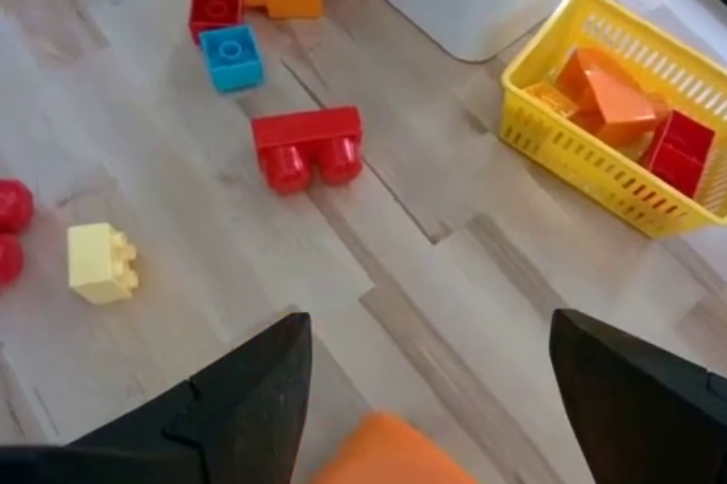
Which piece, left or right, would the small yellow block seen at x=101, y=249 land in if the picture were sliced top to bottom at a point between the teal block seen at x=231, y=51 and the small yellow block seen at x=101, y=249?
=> left
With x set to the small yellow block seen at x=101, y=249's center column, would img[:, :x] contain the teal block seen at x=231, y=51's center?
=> no
